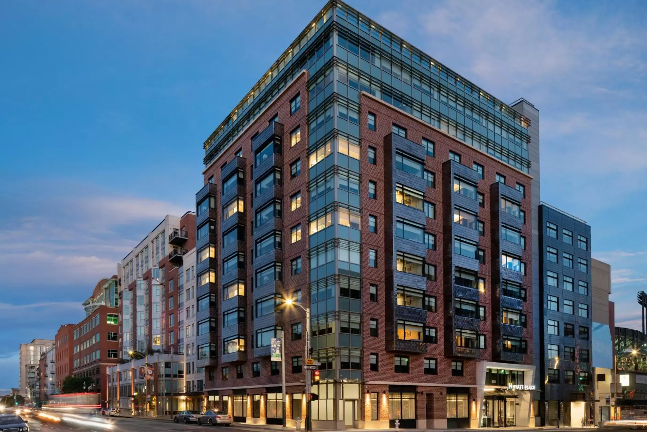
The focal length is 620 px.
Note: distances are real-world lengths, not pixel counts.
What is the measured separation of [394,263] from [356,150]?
12.3 metres

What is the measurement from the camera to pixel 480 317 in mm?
74573

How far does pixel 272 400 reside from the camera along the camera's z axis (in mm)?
70424

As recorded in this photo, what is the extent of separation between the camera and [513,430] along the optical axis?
215ft

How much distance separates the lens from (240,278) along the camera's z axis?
256 feet

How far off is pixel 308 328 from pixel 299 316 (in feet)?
41.2

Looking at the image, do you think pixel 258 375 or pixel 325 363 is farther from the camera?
pixel 258 375

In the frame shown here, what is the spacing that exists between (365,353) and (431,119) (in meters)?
29.7

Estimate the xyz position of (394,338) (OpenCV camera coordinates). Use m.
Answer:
(7.11, 12.24, 61.95)

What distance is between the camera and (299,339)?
212 feet

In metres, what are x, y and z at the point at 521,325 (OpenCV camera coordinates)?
(25.47, 14.03, 79.95)

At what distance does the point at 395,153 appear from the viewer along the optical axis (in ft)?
216

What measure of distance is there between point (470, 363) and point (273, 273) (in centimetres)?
2511

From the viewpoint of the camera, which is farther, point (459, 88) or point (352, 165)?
point (459, 88)

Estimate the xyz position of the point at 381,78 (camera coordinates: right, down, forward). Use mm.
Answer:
(6406, -15238, 68391)

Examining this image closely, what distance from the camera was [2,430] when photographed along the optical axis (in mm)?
43536

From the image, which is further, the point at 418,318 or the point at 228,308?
the point at 228,308

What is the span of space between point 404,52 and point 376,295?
28.6 m

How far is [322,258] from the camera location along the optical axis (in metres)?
62.2

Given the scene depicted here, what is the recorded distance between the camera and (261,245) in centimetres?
7406

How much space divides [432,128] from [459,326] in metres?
23.2
